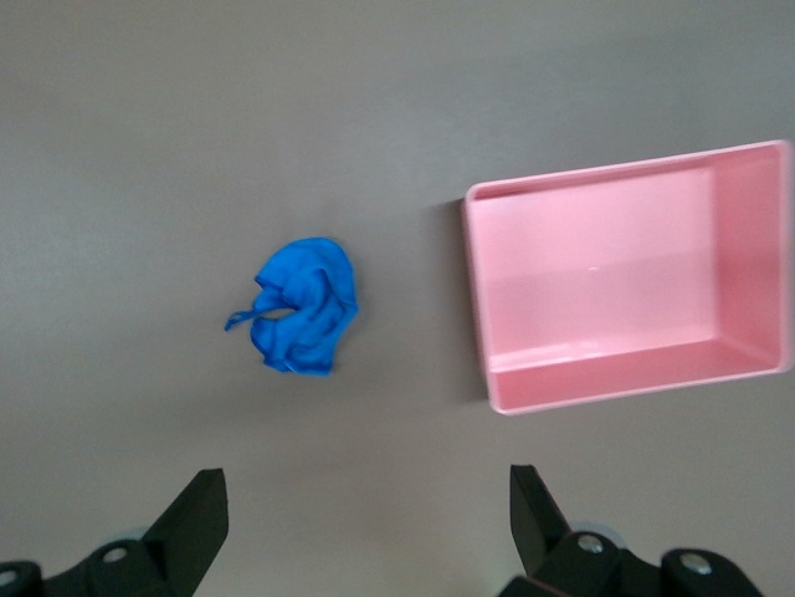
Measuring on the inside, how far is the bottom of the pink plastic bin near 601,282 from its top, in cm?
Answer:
8.2 centimetres
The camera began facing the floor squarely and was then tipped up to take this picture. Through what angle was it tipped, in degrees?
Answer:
10°
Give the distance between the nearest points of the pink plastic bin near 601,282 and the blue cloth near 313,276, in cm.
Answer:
13.3 centimetres
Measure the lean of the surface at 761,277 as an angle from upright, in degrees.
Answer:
11°
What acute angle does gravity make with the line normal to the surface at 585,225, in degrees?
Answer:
1°
